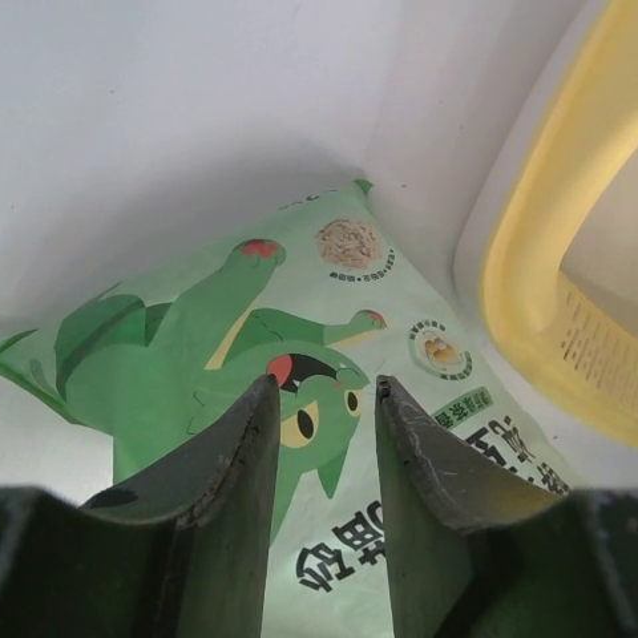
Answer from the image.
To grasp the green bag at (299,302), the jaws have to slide left.
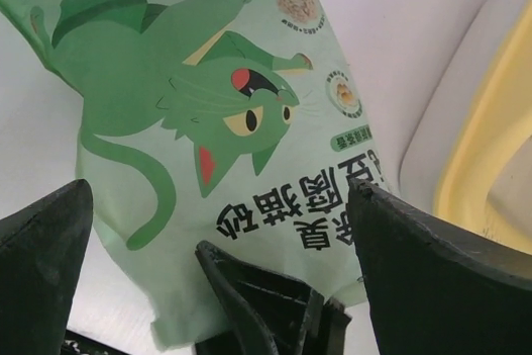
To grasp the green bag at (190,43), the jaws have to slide left.
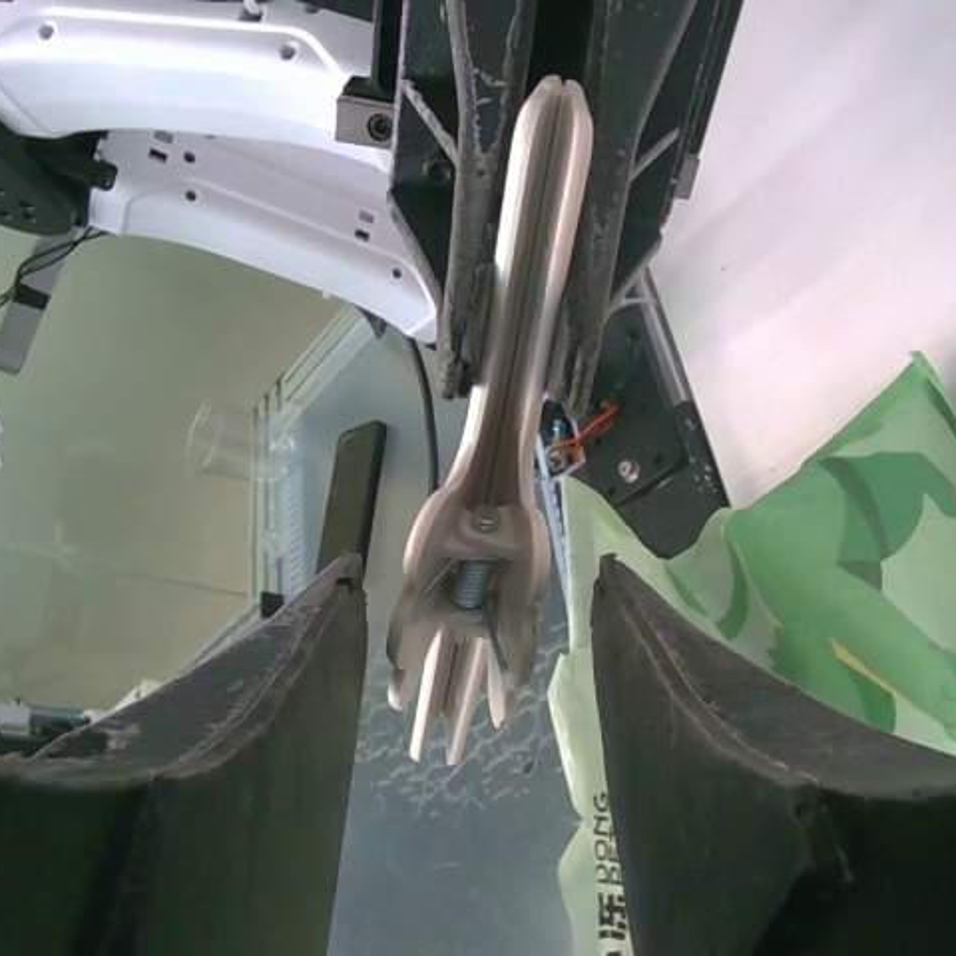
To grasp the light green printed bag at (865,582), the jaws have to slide right.
